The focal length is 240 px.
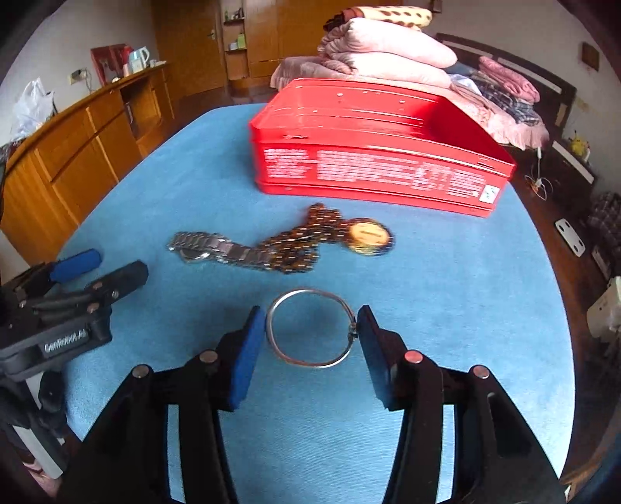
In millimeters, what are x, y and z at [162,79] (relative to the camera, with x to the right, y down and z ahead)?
(-1294, -1525, 1338)

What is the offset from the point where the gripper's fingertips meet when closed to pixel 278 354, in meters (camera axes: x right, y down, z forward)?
(-0.019, 0.019, -0.006)

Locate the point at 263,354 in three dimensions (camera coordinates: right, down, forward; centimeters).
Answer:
(-2.8, 5.8, 12.8)

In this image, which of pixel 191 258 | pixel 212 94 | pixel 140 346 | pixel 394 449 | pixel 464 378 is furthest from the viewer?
pixel 212 94

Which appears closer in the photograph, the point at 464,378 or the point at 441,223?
the point at 464,378

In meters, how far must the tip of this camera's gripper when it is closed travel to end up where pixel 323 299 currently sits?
0.02

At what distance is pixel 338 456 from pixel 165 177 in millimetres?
331

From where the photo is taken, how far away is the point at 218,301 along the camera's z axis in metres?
0.15

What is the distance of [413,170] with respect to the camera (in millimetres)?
176

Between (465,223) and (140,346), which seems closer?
(140,346)

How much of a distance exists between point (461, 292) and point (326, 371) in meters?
0.11

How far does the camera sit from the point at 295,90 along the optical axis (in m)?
0.30

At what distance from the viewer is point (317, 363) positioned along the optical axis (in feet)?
0.40

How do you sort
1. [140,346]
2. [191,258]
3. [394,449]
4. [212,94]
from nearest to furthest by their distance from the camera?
[394,449] → [140,346] → [191,258] → [212,94]

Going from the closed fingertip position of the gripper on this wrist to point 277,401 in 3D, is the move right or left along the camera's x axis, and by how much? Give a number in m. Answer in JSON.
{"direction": "left", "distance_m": 0.019}

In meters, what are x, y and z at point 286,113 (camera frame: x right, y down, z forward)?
(-0.033, -0.183, 0.269)

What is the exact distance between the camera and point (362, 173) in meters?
0.19

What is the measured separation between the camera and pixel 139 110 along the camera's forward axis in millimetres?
1193

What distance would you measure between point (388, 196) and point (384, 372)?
6.61 inches

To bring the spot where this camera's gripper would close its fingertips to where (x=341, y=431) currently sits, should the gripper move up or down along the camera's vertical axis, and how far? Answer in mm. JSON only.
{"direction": "down", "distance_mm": 57}

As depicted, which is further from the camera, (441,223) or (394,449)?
(441,223)

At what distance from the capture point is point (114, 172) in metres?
0.78

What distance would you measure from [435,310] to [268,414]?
0.12m

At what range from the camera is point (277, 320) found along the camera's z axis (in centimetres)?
14.1

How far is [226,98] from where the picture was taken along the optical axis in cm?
246.8

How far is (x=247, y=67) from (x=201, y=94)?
87.7 cm

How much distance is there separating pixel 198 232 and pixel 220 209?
0.04 meters
